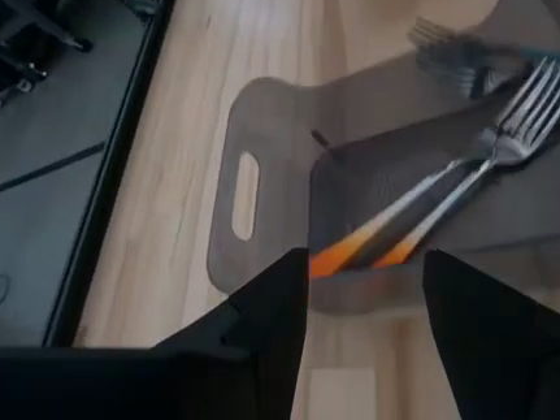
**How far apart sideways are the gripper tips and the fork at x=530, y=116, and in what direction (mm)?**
102 mm right.

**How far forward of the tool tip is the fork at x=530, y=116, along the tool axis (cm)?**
14.7 cm.

